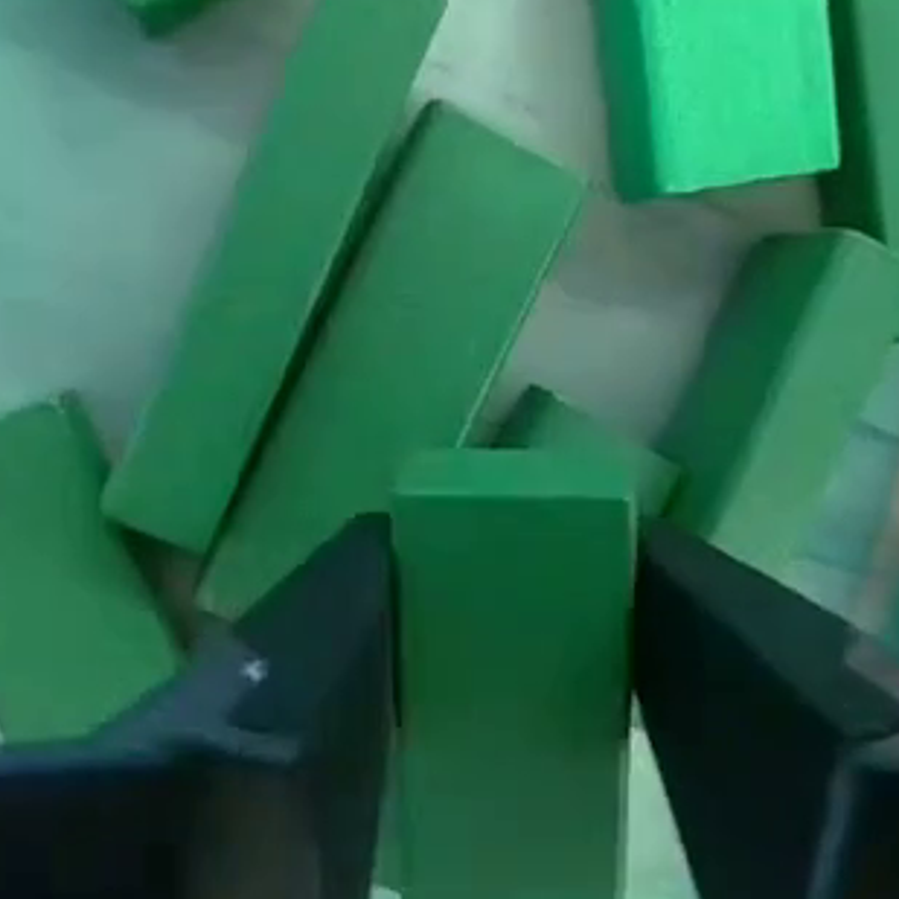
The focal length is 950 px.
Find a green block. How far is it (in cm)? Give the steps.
Pixel: (312, 170)
Endpoints: (227, 234), (331, 278)
Size in the image = sqrt((331 - 227)**2 + (278 - 234)**2) = 113 px
Actual size ~ 1.4 cm
Distance = focal length * actual size / size in the image = 950 * 1.4 / 113 = 11.8 cm
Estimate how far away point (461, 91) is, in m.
0.144
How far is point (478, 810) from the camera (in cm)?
9.3
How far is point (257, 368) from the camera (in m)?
0.121
